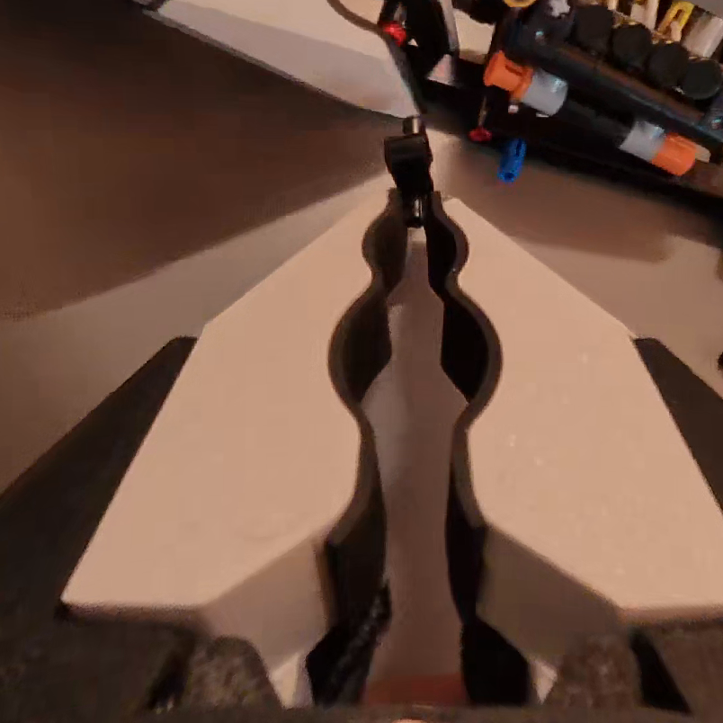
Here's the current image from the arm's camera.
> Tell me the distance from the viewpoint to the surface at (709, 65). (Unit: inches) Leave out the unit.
5.0
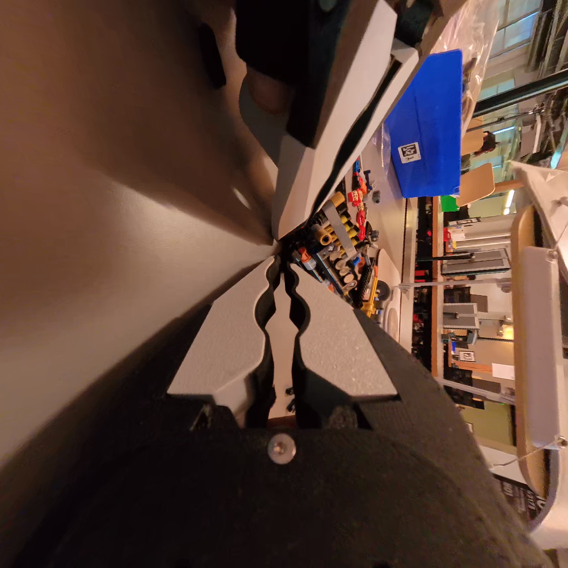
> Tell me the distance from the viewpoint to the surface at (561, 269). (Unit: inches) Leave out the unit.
10.2
